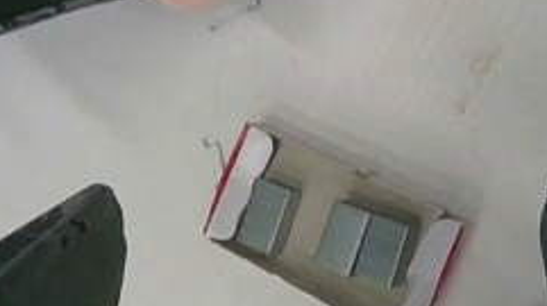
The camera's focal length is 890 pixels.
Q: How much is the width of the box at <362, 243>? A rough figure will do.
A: 4cm
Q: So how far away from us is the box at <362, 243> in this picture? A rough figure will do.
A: 25cm
